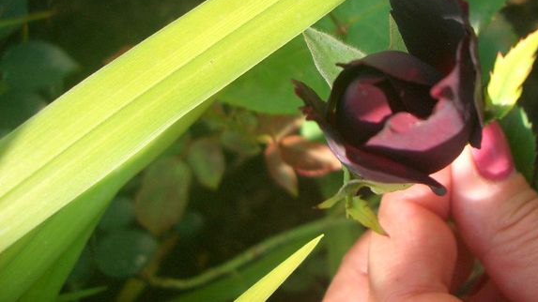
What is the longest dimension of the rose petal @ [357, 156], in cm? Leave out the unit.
4.3
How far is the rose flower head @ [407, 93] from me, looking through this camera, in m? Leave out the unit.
0.220
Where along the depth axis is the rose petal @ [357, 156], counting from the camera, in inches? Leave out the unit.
8.5
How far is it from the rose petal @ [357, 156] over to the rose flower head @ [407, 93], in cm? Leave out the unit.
1.9
